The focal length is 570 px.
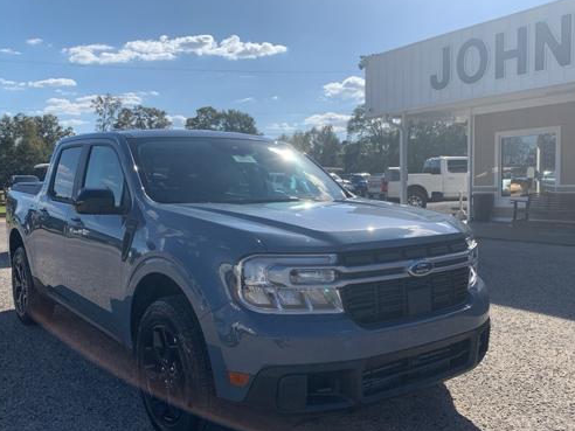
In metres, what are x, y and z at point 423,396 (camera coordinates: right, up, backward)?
(0.92, -1.22, -3.77)

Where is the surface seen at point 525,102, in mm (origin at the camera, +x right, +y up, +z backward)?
(6248, 2976, -14810)

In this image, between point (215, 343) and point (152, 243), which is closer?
point (215, 343)

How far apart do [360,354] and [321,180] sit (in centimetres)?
217

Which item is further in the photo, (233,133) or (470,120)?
(470,120)

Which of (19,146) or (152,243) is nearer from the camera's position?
(152,243)

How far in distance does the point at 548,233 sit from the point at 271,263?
11.5 meters

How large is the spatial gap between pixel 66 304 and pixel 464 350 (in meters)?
3.15

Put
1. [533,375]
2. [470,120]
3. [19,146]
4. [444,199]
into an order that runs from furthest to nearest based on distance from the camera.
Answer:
[19,146] → [444,199] → [470,120] → [533,375]

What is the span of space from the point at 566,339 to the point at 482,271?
3.33 m

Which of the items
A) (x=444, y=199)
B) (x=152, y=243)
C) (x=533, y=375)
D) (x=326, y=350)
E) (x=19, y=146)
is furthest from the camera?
(x=19, y=146)

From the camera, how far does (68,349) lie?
4.96m

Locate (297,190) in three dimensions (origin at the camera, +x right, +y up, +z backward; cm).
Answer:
(8, 18, -423)

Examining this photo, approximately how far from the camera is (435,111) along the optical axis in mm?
15571

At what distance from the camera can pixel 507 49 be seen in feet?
39.3

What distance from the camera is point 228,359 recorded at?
8.72 feet

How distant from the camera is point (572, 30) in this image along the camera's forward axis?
1074 centimetres

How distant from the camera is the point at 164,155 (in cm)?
399

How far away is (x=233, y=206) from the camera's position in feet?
11.6

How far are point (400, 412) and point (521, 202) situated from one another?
41.7 feet

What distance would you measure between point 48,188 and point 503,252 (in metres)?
7.69

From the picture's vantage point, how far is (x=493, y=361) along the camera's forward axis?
173 inches

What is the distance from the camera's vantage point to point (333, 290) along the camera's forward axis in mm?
2700
